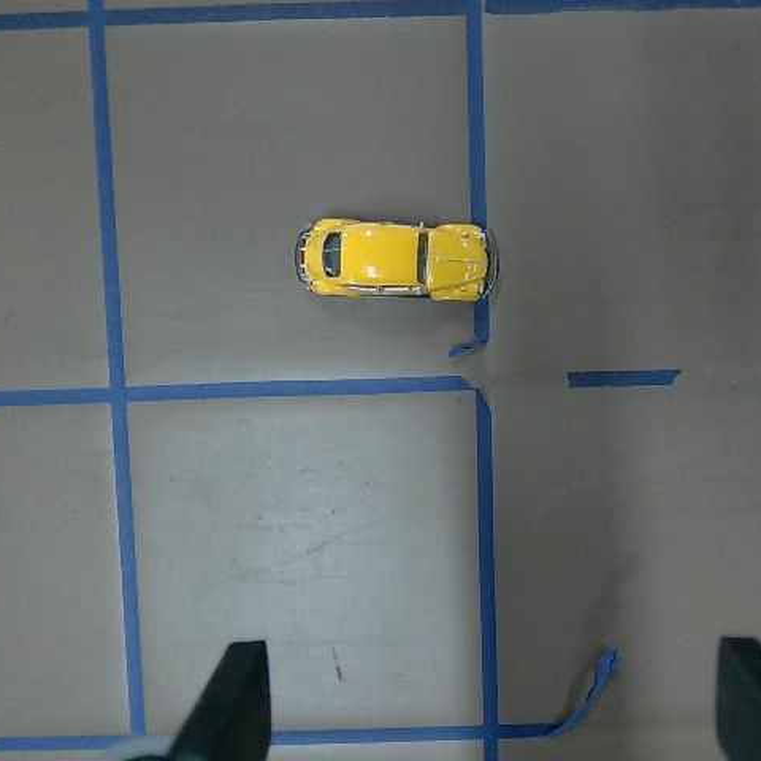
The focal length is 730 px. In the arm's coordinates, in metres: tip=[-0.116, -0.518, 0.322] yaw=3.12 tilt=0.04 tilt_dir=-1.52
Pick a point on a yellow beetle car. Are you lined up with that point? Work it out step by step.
Yellow beetle car: at (346, 257)
Where the gripper would land: (460, 434)
Error right in the image ≈ -0.069 m
Error up in the image ≈ 0.114 m
Image right, in the arm's axes = (cos(yaw), sin(yaw)) = (cos(3.12), sin(3.12)) = (-1.000, 0.022)
Image up, in the arm's axes = (-sin(yaw), cos(yaw)) = (-0.022, -1.000)
Move = error right · image right + error up · image up = -0.069 · (-1.000, 0.022) + 0.114 · (-0.022, -1.000) = (0.066, -0.116) m
New position = tip + move = (-0.116, -0.518) + (0.066, -0.116) = (-0.050, -0.634) m
Length of the move = √(0.066² + (-0.116)²) = 0.133 m
Lined up (within 0.02 m)? 0.133 ≥ 0.02, so no
